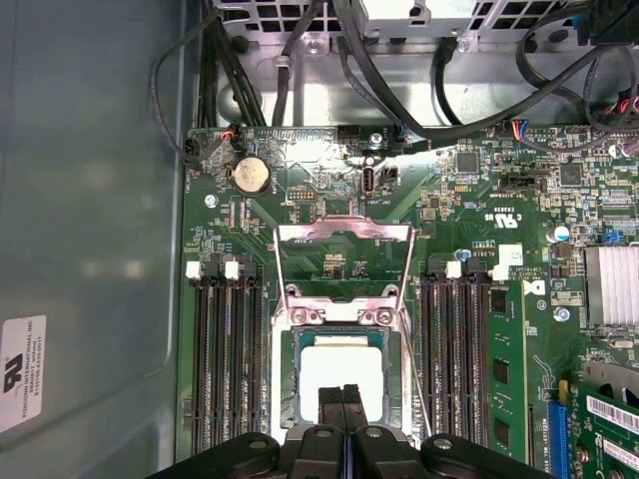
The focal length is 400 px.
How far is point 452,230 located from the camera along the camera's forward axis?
22.2cm

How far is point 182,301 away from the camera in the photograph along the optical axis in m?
0.22

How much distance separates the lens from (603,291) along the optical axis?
0.21 meters

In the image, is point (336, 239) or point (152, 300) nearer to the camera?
point (152, 300)

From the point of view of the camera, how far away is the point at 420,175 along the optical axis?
0.23 meters

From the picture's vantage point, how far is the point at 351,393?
0.14m

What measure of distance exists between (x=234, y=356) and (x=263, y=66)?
0.18 m

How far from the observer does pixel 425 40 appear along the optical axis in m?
0.24

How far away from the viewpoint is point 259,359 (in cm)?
21.4

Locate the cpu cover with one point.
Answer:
(343, 225)

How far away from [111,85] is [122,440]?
0.15 m

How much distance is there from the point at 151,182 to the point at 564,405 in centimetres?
23.7

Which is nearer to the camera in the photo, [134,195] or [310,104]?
[134,195]

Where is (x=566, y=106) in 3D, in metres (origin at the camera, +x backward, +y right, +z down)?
(-0.238, 0.152, -0.084)

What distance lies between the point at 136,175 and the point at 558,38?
0.852 feet

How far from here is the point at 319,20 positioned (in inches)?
9.13

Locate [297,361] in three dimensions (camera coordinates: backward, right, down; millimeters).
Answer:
(-214, -11, 64)

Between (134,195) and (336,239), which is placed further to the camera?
(336,239)
